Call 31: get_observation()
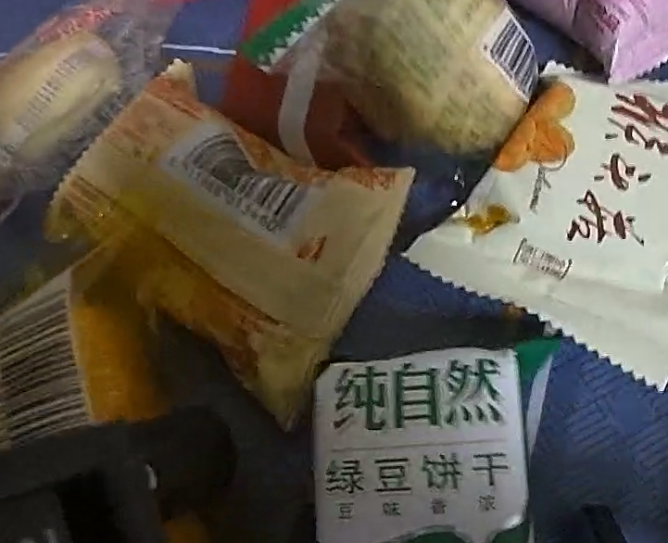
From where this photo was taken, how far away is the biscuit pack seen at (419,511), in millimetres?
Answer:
94
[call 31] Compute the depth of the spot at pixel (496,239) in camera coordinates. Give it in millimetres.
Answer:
127
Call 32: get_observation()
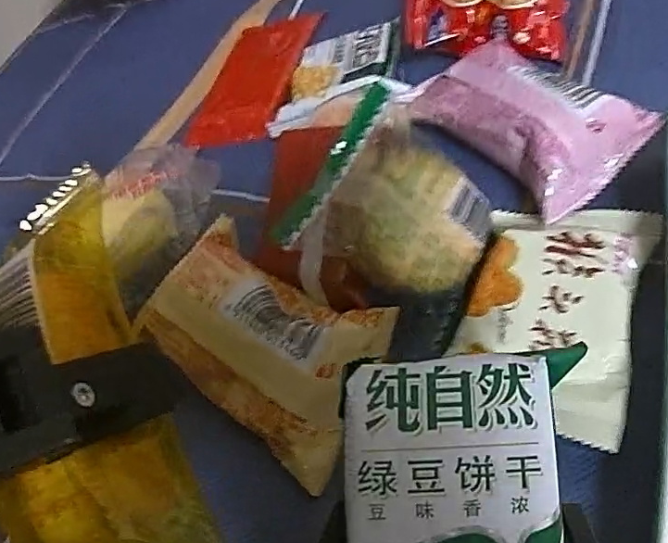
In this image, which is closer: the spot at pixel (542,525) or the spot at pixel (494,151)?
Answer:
spot at pixel (542,525)
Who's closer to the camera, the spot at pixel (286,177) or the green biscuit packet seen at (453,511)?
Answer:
green biscuit packet seen at (453,511)
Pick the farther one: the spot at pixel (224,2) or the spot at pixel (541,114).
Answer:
spot at pixel (224,2)
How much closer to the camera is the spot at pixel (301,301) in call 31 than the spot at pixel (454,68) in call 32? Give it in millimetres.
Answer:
108
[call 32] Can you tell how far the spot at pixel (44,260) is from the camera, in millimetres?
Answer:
134
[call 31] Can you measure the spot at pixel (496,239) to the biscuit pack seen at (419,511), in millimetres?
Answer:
64
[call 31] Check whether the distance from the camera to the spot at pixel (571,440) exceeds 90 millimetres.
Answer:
yes
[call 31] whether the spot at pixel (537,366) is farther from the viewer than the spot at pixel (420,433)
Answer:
yes
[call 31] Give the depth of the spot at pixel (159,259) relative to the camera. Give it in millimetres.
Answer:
129
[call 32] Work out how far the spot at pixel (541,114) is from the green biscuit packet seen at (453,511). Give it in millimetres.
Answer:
155
